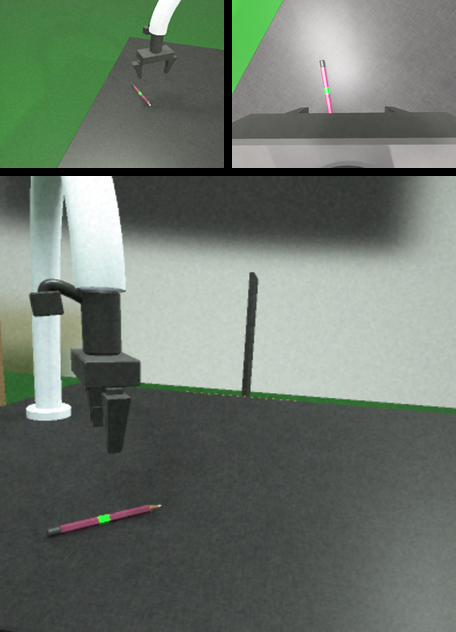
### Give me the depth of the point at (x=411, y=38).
approx. 0.213 meters

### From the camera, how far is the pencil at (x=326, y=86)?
approx. 0.218 meters

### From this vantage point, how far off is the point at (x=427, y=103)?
approx. 0.231 meters

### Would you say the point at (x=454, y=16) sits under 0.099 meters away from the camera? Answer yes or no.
no

